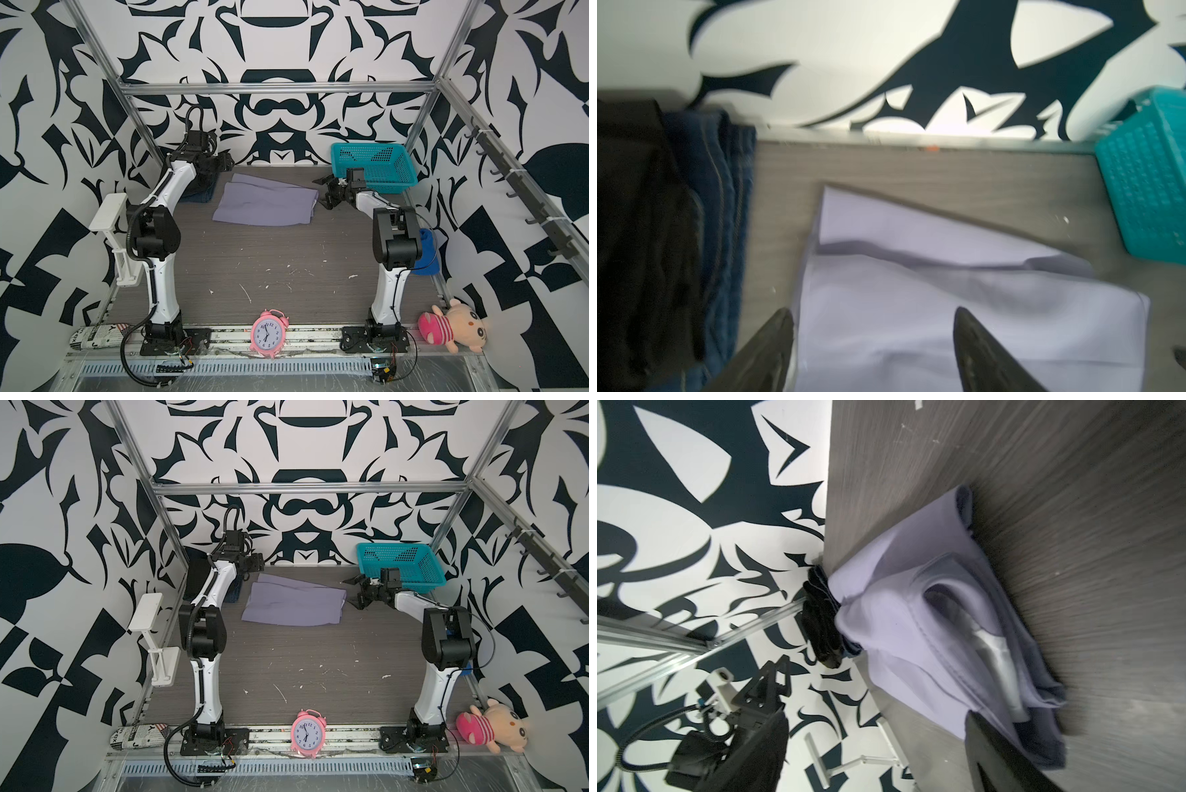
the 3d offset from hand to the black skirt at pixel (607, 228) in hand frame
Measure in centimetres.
16.6 centimeters left, then 0.5 centimeters up, then 5.8 centimeters forward
